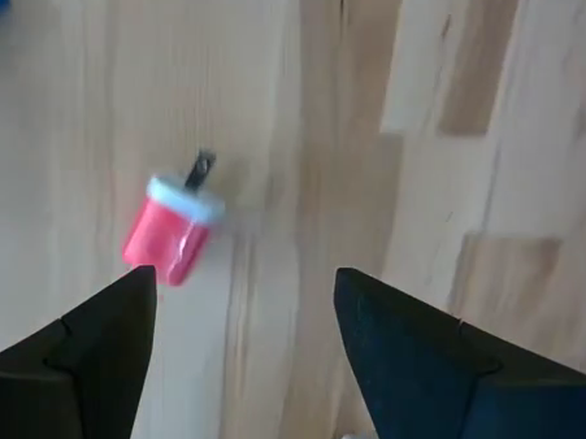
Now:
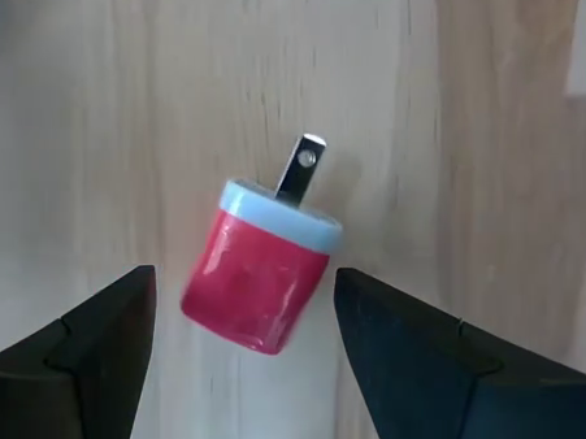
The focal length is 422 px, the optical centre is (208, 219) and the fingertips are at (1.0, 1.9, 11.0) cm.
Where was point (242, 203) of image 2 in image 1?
[159, 193]
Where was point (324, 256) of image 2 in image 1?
[207, 228]
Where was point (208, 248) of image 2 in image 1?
[137, 221]
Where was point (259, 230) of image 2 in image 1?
[169, 210]
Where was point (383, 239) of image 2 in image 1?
[262, 213]
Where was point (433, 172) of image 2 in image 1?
[295, 170]
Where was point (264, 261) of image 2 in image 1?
[172, 230]
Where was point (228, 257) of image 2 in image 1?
[150, 226]
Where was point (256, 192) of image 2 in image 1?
[169, 186]
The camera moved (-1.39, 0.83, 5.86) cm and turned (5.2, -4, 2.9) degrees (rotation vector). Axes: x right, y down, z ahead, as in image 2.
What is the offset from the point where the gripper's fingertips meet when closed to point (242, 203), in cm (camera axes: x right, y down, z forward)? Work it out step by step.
Same point in image 1: (159, 193)
Lens distortion: small
With the camera's turn undone = (159, 193) rotated by (-5.2, 4, -2.9) degrees = (188, 233)
Shift in x = 188 - 242 = -54 px
Pixels from centre = 188 - 208 = -20 px
Depth = (focal length × move right - pixels from centre × move ahead) / shift = (422 × (-1.39) - (-20) × 5.86) / (-54) = (-586.58 - (-117.2)) / (-54) = -469.38 / (-54) = 8.7 cm
Right of the camera = (x - centre x) × depth / focal length = (242 - 208) × 8.7 / 422 = 0.7 cm
Down from the camera = (y - centre y) × depth / focal length = (203 - 219) × 8.7 / 422 = -0.3 cm
Offset = (right, down, depth) - fingertips = (0.7, -0.3, 8.7) - (1.0, 1.9, 11.0) = (-0.3, -2.2, -2.3) cm
Would the fingertips close on that exact spot? no
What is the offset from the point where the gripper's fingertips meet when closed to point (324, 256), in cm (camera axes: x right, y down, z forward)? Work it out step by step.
Same point in image 1: (207, 228)
Lens distortion: small
With the camera's turn undone = (207, 228) rotated by (-5.2, 4, -2.9) degrees = (238, 266)
Shift in x = 238 - 324 = -86 px
Pixels from centre = 238 - 208 = 30 px
Depth = (focal length × move right - pixels from centre × move ahead) / shift = (422 × (-1.39) - 30 × 5.86) / (-86) = (-586.58 - 175.8) / (-86) = -762.38 / (-86) = 8.9 cm
Right of the camera = (x - centre x) × depth / focal length = (324 - 208) × 8.9 / 422 = 2.4 cm
Down from the camera = (y - centre y) × depth / focal length = (256 - 219) × 8.9 / 422 = 0.8 cm
Offset = (right, down, depth) - fingertips = (2.4, 0.8, 8.9) - (1.0, 1.9, 11.0) = (1.4, -1.1, -2.1) cm
Would the fingertips close on that exact spot? maybe
